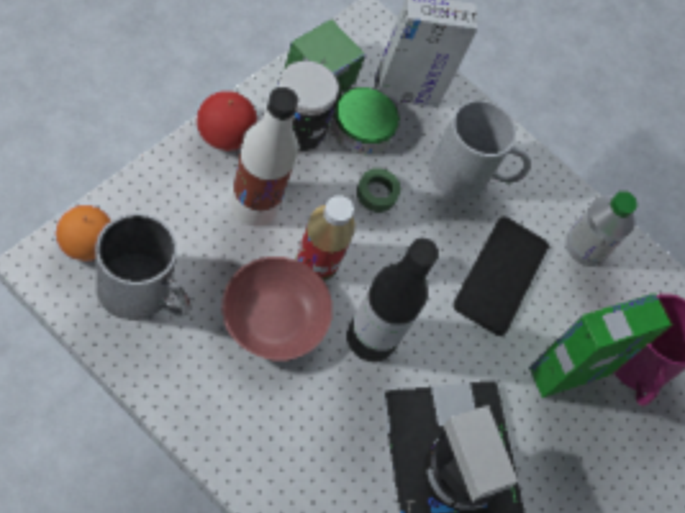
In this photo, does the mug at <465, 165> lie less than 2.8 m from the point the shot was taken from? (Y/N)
Y.

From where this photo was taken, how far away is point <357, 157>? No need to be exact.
1.3 m.

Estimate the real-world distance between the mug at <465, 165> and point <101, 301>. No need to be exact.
0.4 m.

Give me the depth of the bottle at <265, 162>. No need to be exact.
1.1 m.

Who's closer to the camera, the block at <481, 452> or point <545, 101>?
The block at <481, 452>.

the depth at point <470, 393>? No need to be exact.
1.2 m.

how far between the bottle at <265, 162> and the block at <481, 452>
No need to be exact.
0.4 m.

